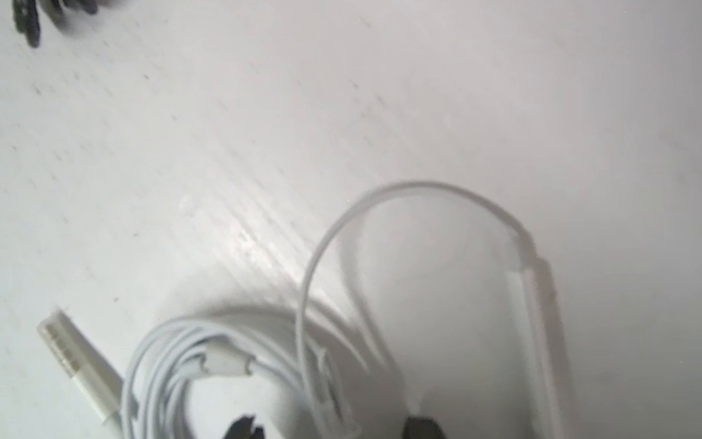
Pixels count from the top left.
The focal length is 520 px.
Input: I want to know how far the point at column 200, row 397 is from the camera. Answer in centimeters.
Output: Its depth is about 11.6 cm.
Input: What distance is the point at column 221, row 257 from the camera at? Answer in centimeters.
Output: Its depth is about 11.0 cm.
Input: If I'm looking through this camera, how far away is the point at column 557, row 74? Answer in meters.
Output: Approximately 0.088 m.
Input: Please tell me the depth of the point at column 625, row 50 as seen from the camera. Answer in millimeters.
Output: Depth: 85 mm.
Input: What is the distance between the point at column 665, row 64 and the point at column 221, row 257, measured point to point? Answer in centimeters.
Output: About 8.7 cm, straight-line.
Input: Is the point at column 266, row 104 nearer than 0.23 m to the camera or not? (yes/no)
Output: Yes.
